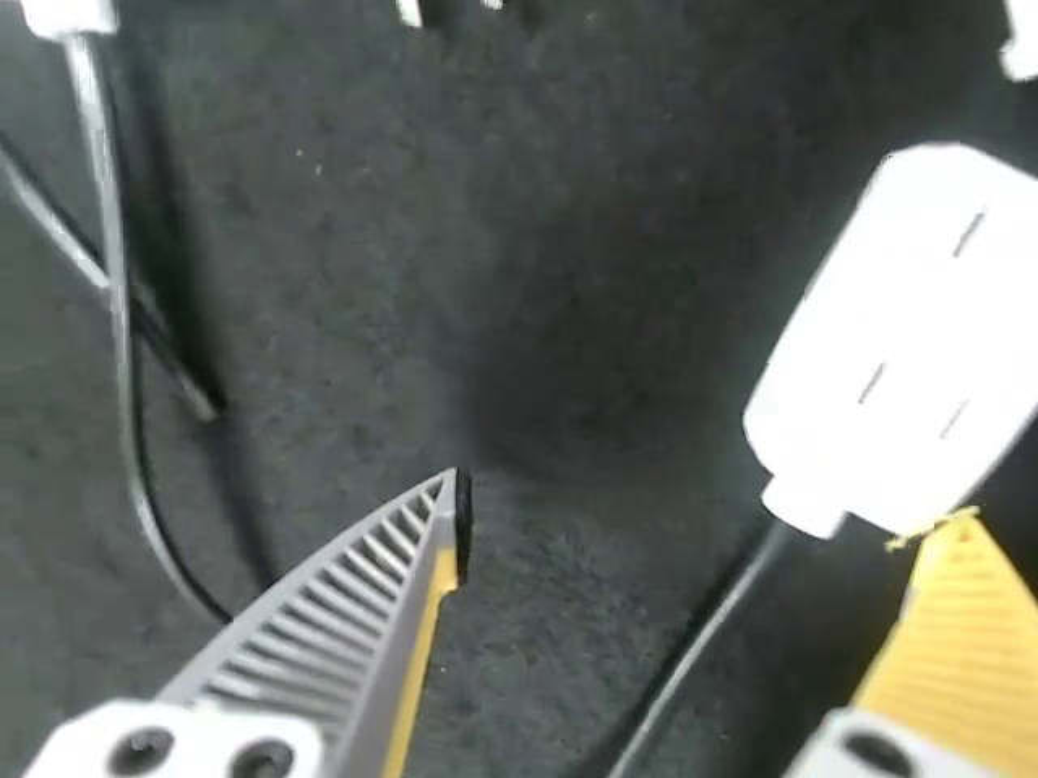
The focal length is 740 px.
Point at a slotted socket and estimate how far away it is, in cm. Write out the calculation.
Location: (900, 347)
Edges: (818, 535), (1022, 172)
Size in pixels = √((1022 − 818)² + (535 − 172)²) = 416 px
True size ≈ 5.8 cm
Depth = focal length × true size ÷ size in pixels = 740 × 5.8 ÷ 416 = 10.3 cm
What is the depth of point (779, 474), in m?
0.115
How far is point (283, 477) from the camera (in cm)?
14.2
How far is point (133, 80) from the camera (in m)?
0.129
